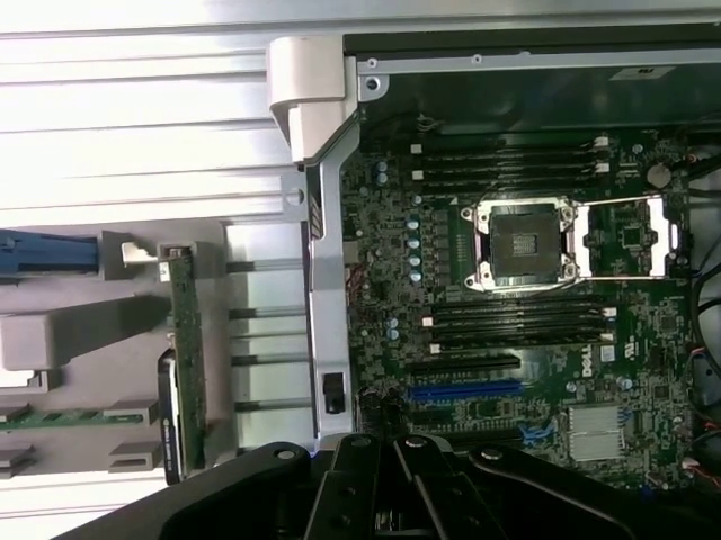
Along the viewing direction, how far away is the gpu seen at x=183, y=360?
30.4 centimeters
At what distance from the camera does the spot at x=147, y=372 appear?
37.1 centimeters
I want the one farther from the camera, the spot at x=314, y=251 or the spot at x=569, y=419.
The spot at x=569, y=419
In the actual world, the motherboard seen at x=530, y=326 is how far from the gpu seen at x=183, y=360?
26.8 centimeters
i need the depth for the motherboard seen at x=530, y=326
36.3 centimeters
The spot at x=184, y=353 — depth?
30.7 centimeters
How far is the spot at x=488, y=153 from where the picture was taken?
35.6 centimeters
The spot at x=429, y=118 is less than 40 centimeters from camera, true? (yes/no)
Yes
